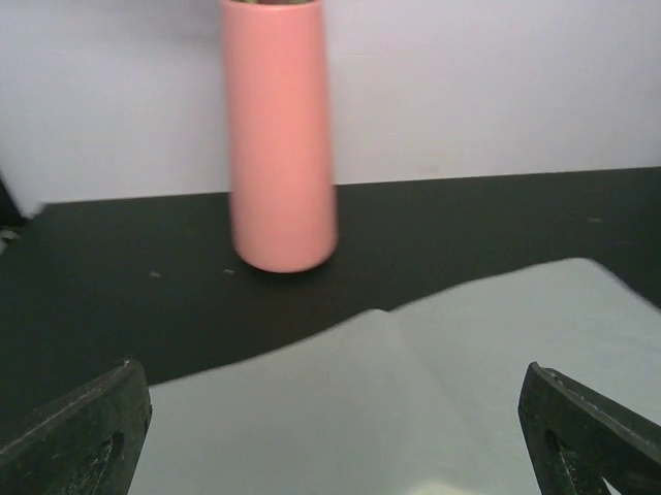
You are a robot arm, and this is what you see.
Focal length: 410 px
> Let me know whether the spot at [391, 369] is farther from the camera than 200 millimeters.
yes
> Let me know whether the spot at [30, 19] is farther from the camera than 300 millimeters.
yes
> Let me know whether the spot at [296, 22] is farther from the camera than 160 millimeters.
yes
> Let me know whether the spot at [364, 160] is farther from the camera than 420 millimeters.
yes
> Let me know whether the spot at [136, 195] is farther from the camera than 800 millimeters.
no
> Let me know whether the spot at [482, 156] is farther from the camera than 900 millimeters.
no
